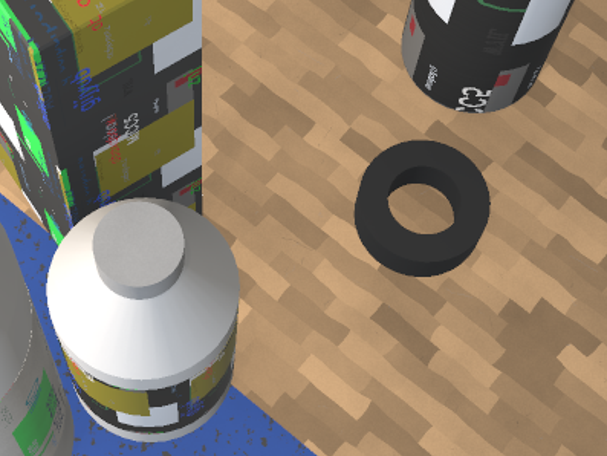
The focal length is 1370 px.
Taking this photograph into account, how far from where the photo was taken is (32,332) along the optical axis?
0.426 meters

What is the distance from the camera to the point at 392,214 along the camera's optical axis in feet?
1.927

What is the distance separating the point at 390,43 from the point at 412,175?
0.073 meters

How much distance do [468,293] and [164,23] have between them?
0.752ft

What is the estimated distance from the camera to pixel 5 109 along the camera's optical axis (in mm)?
501

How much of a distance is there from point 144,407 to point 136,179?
0.280ft

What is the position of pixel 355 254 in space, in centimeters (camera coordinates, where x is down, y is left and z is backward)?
(1.2, -2.3, -60.0)

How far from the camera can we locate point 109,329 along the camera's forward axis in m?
0.464

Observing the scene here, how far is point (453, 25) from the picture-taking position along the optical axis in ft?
1.857

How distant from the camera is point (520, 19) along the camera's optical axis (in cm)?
54.7

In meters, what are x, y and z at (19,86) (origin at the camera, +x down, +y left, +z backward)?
(-0.046, 0.092, -0.442)

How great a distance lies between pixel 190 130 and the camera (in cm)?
50.3

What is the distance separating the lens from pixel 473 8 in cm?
54.8

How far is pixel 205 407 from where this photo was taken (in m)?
0.544

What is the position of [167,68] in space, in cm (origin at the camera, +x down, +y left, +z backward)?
(-5.3, 4.5, -44.8)
